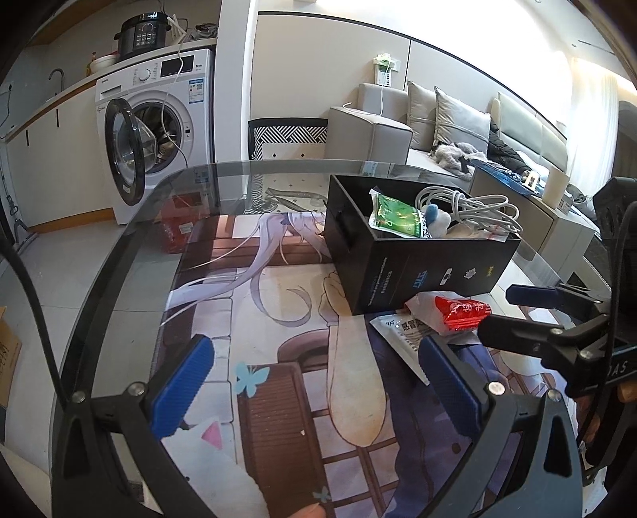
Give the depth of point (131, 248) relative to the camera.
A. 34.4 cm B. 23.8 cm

B

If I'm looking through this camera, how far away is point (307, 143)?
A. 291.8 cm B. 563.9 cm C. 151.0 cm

C

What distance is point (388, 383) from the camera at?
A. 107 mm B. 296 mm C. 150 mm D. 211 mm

C

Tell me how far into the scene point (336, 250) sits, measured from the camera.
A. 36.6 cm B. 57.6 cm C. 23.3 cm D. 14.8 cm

C

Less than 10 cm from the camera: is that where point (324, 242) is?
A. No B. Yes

A

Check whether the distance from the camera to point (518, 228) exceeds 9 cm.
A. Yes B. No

A

